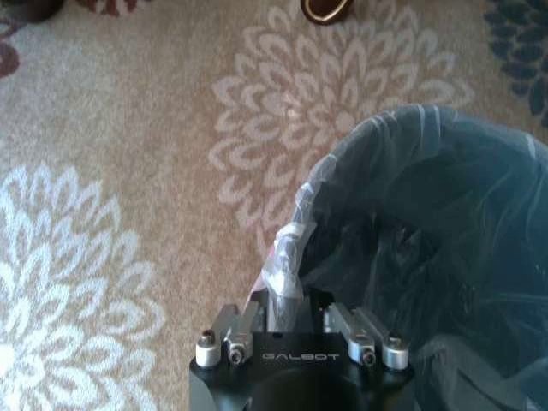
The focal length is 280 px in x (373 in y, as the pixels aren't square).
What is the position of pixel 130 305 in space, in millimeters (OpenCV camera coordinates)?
(-240, 117, 450)

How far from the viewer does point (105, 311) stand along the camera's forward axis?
0.45 m

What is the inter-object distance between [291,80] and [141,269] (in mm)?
381

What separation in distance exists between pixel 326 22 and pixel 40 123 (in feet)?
1.91

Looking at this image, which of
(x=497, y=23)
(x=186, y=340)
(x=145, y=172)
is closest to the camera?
(x=186, y=340)

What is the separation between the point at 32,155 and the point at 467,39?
0.86 metres

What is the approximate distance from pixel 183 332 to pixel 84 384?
159 mm

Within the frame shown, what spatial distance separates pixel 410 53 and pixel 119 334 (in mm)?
659

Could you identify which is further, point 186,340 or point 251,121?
point 251,121

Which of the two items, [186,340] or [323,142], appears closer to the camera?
[186,340]

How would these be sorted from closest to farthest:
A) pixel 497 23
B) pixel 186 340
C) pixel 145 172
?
pixel 186 340 < pixel 145 172 < pixel 497 23

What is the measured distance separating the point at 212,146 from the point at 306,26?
0.28m

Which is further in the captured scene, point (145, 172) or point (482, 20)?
point (482, 20)

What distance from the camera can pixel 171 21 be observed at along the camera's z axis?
0.58 meters

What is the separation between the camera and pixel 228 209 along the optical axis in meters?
0.48

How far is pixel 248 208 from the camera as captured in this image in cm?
48.5

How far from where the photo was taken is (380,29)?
1.930 feet

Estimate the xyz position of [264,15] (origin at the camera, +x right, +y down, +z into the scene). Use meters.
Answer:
(-0.030, -0.312, 0.598)

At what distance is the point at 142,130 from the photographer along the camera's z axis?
1.682 ft

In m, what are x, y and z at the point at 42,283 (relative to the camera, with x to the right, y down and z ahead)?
(-0.391, 0.093, 0.459)

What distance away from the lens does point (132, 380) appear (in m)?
0.43

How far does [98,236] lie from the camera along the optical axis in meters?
0.48

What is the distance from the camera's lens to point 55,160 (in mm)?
508
